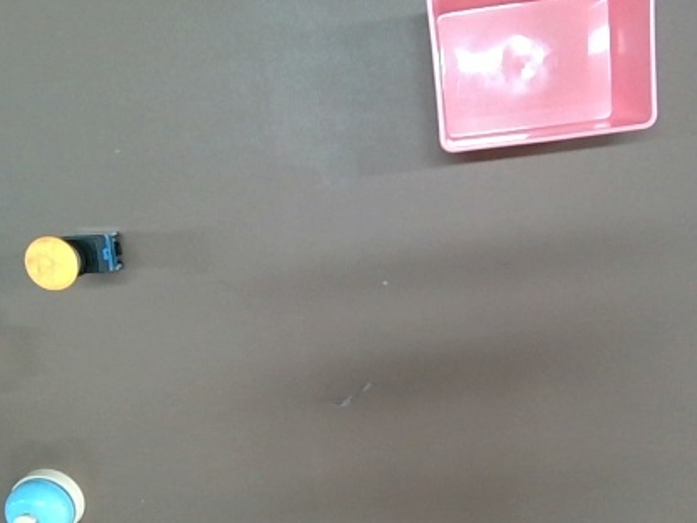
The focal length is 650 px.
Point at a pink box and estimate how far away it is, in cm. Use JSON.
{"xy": [540, 46], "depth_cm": 48.1}
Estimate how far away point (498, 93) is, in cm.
49.1
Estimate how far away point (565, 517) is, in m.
0.587
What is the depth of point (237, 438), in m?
0.576
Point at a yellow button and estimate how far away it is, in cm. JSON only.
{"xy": [52, 262], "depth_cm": 45.9}
